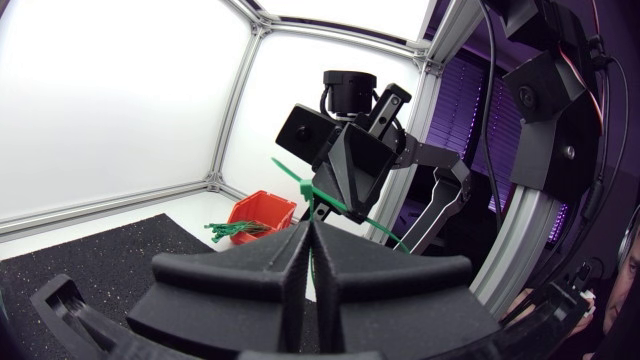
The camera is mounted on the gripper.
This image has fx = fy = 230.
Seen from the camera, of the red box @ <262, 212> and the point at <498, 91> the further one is the point at <498, 91>.
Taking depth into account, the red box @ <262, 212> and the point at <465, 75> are 103.4 in apart.
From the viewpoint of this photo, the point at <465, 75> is 80.5 in away.
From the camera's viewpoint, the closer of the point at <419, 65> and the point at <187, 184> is the point at <419, 65>.
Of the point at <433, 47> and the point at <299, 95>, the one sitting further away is the point at <299, 95>.
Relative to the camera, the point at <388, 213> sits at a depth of 29.3 in.
